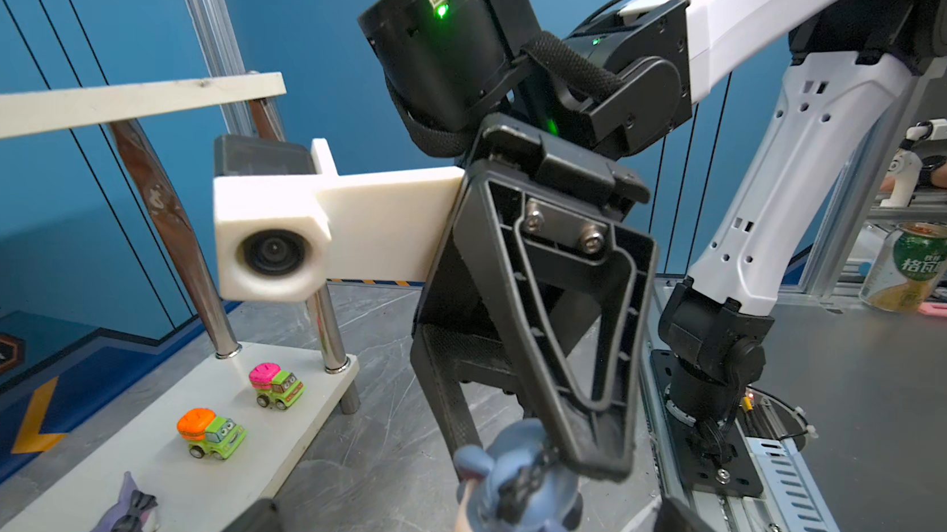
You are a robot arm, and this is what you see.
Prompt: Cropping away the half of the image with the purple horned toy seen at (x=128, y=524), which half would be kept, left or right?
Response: right

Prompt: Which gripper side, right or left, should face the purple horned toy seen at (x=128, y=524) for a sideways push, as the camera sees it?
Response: left

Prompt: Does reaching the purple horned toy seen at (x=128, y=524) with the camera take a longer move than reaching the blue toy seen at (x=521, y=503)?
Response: yes

